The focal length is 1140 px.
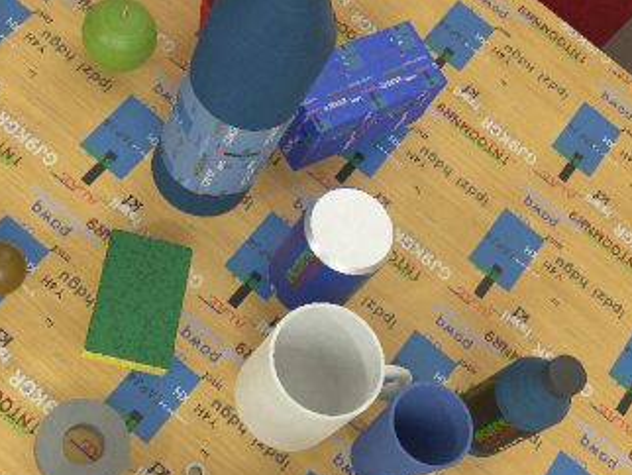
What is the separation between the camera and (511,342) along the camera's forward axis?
101.0 cm

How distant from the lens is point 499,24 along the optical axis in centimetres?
114.8

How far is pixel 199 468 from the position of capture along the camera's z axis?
87.3cm

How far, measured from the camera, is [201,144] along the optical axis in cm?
86.2

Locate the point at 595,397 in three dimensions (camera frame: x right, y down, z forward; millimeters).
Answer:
(243, 140, 1014)

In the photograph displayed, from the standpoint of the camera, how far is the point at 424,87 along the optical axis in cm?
99.5

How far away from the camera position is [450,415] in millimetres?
861

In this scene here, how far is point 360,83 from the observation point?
0.976 meters

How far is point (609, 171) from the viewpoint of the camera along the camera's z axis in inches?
43.99

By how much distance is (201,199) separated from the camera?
934mm
